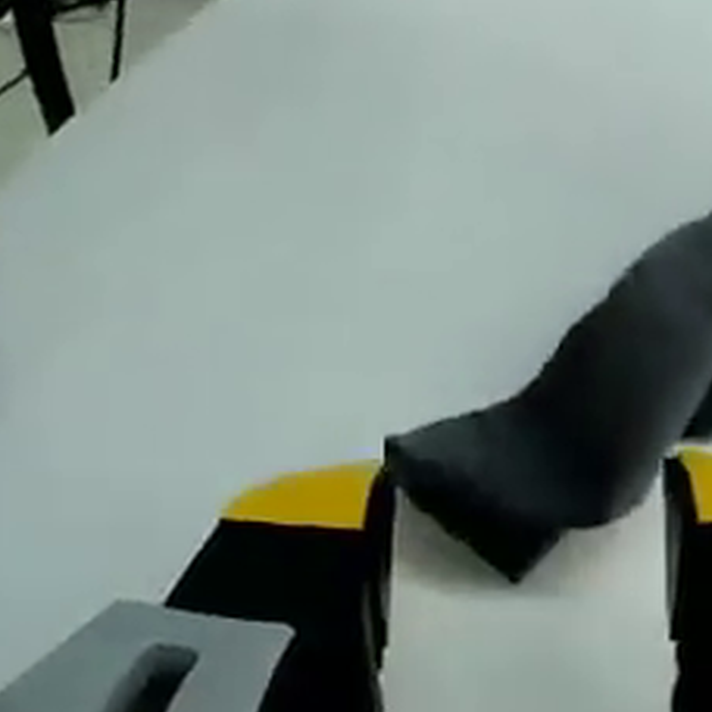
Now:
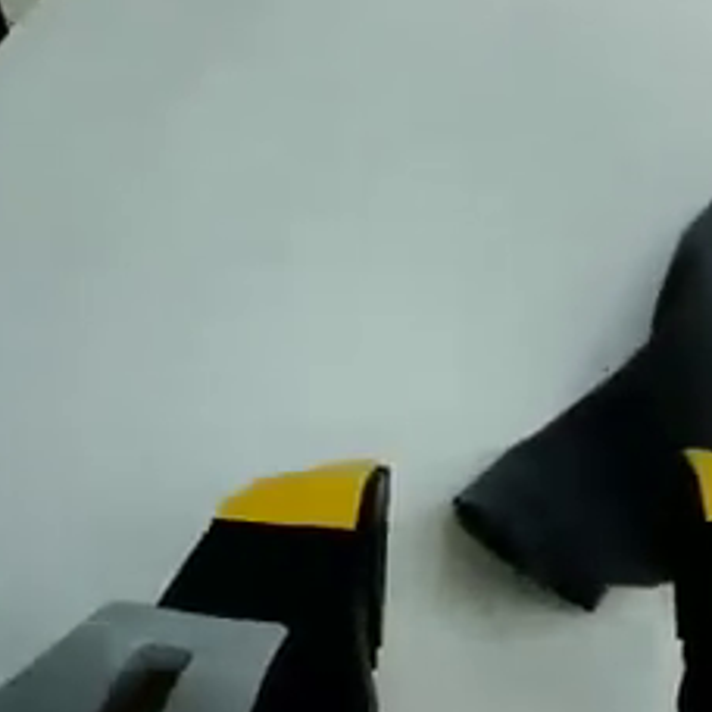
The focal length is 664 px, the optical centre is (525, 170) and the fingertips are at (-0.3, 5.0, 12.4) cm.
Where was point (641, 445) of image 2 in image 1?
[581, 432]
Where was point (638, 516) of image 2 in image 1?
[581, 490]
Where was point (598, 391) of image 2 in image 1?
[534, 382]
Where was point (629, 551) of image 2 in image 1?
[573, 524]
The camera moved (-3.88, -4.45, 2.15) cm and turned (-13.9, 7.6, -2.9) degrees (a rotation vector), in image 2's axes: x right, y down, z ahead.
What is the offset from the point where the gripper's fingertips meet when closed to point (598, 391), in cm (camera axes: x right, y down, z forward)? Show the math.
Match in image 1: (534, 382)
Lens distortion: small
Without the rotation = (534, 382) rotated by (13.9, -7.6, 2.9) degrees = (440, 213)
Shift in y = 213 - 391 = -178 px
Pixels from centre = 213 - 170 = 43 px
Depth = (focal length · move down - pixels from centre · move ahead) / shift = (664 · (-4.45) - 43 · 2.15) / (-178) = (-2954.8 - 92.45) / (-178) = -3047.25 / (-178) = 17.1 cm
Right of the camera ≈ 1.9 cm
Down from the camera ≈ 6.0 cm
Offset = (right, down, depth) - fingertips = (1.9, 6.0, 17.1) - (-0.3, 5.0, 12.4) = (2.2, 1.0, 4.7) cm
Is that point where the fingertips would close? no
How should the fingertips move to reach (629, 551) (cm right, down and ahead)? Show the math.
Match in image 1: (573, 524)
Lens distortion: too large to triangulate
Depth ≈ 13.9 cm
Right of the camera ≈ 2.5 cm
Down from the camera ≈ 9.1 cm
Offset = (right, down, depth) - fingertips = (2.5, 9.1, 13.9) - (-0.3, 5.0, 12.4) = (2.8, 4.1, 1.5) cm
Is that point where the fingertips would close? no
